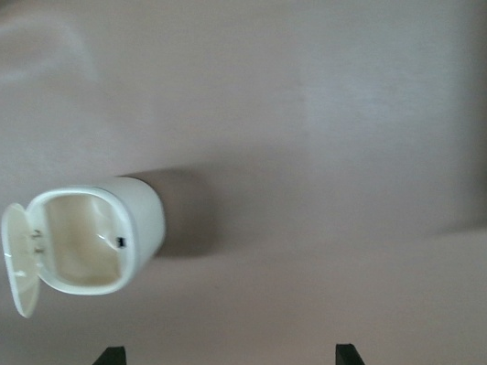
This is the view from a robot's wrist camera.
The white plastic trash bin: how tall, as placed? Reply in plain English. In this pose, the height of the white plastic trash bin is 17.7 centimetres.
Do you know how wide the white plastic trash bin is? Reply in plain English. The white plastic trash bin is approximately 13.1 centimetres in width.
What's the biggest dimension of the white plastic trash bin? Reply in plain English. The length of the white plastic trash bin is about 19.4 centimetres.
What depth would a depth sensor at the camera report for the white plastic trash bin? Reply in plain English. The distance between the lens and the white plastic trash bin is 47.8 centimetres.
